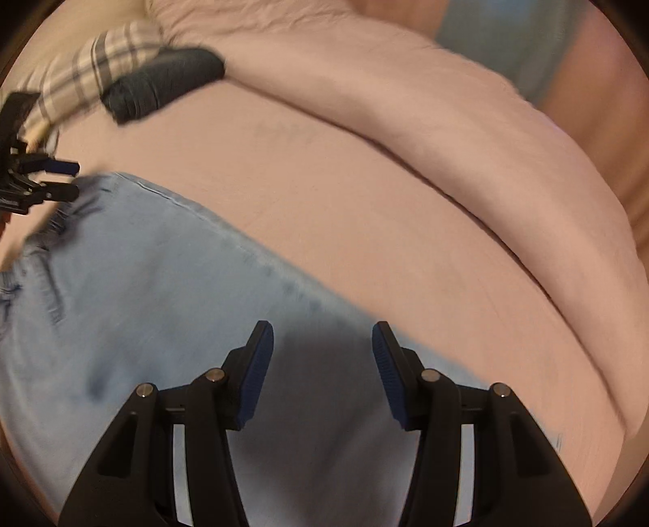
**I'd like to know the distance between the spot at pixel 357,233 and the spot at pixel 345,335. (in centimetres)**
7.9 cm

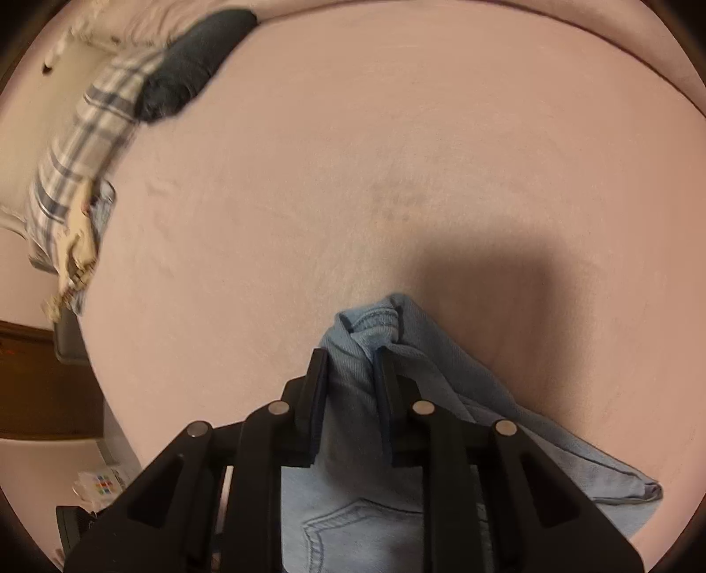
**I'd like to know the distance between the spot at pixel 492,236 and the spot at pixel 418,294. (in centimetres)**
5.3 cm

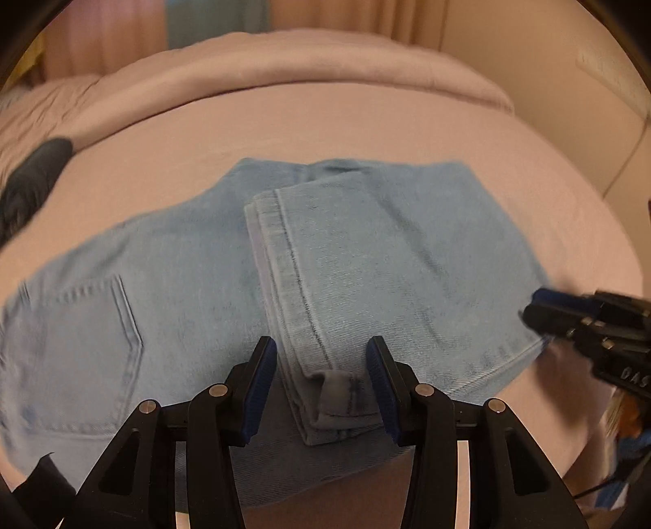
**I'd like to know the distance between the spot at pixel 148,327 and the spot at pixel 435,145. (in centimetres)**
31.3 cm

